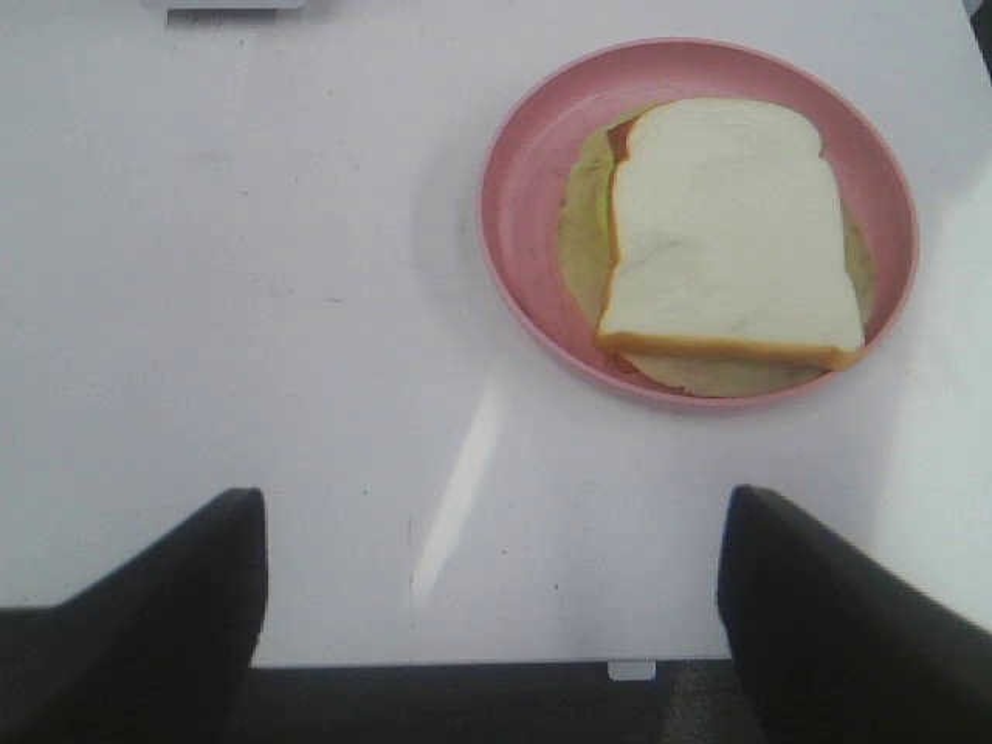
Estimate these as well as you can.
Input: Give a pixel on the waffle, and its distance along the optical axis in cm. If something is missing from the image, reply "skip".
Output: skip
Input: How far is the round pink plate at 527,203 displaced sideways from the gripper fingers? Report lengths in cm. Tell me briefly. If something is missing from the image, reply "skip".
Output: Estimate: 2.2 cm right.
